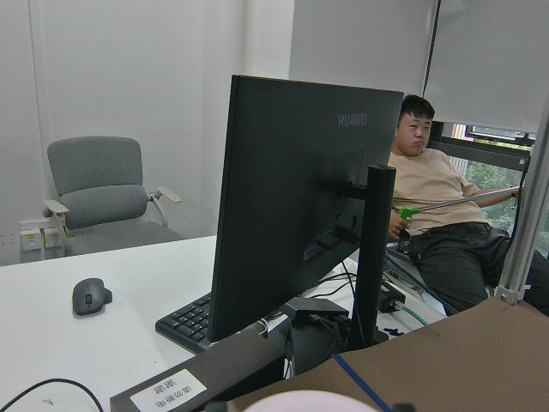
**Give me the range from the camera to the spot at pixel (398, 26). In centimeters, please.**
Around 204.5 centimetres.

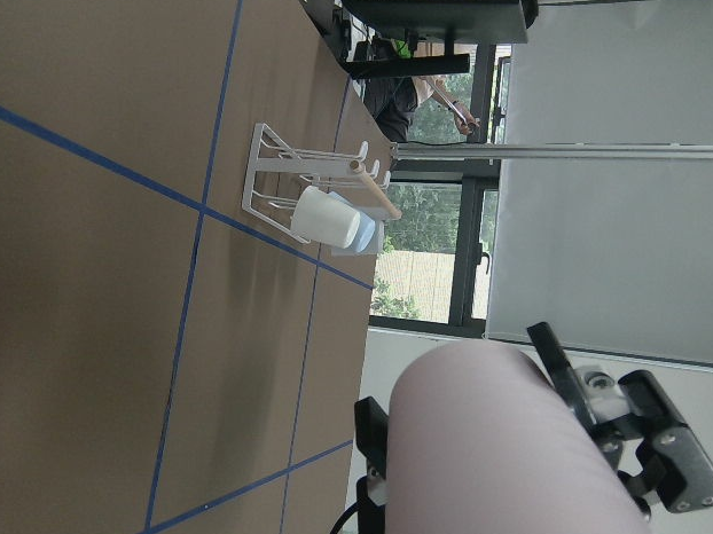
**Give me the range from the camera to the spot at pixel (587, 199). In centimeters, please.**
Around 248.4 centimetres.

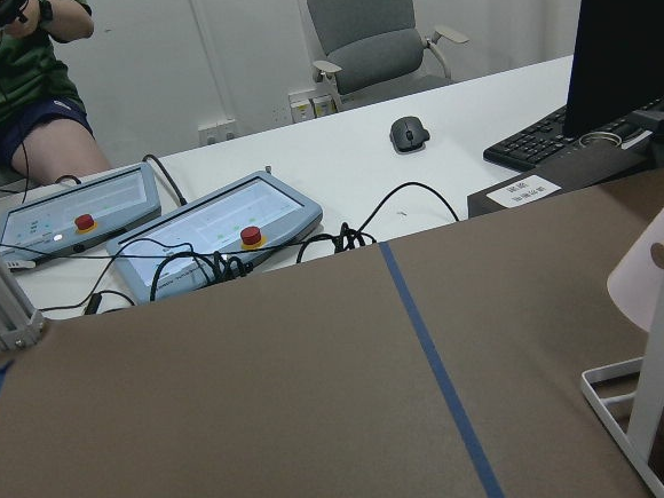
**Give me the range from the camera to the spot at pixel (91, 157). In centimeters, please.**
Around 128.8 centimetres.

